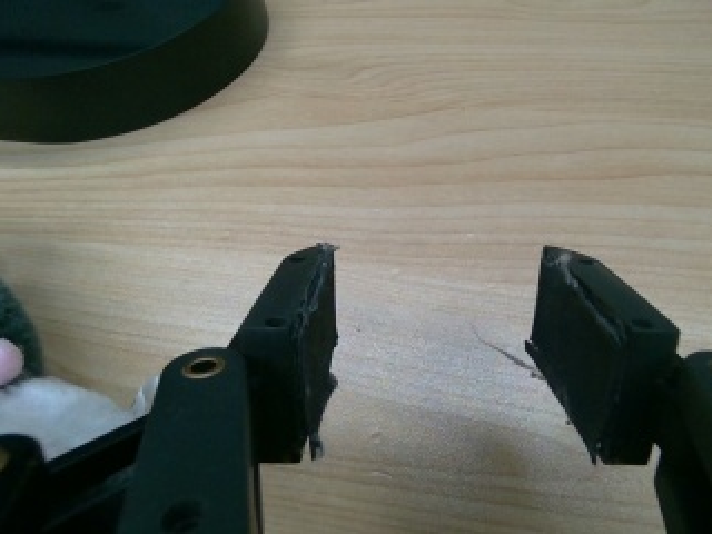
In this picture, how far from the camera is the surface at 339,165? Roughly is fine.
~7 inches.

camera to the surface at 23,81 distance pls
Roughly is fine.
~7 inches.

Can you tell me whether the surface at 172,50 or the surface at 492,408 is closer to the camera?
The surface at 492,408.

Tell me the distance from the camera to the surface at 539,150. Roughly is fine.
~7 inches.

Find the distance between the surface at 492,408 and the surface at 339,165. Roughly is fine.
~4 inches.

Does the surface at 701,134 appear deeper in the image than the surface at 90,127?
No.

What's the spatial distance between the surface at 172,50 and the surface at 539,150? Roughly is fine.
~6 inches.

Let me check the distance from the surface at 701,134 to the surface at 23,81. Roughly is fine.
~10 inches.

